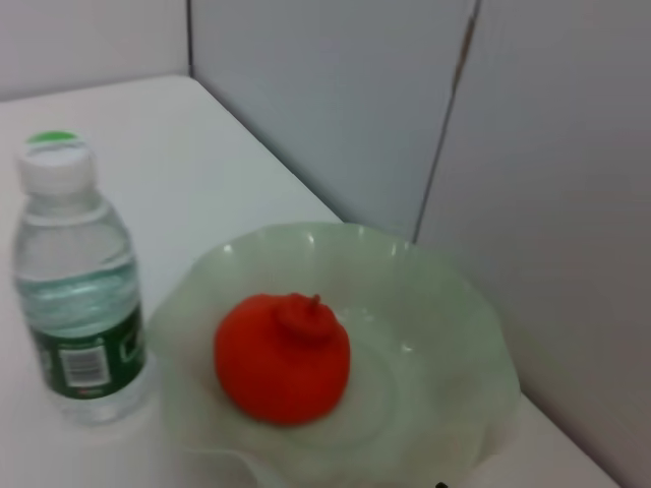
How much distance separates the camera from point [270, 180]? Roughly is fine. 594 mm
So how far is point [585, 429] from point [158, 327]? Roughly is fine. 280 mm
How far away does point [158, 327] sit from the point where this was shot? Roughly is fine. 368 mm
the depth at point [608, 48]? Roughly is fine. 320 mm
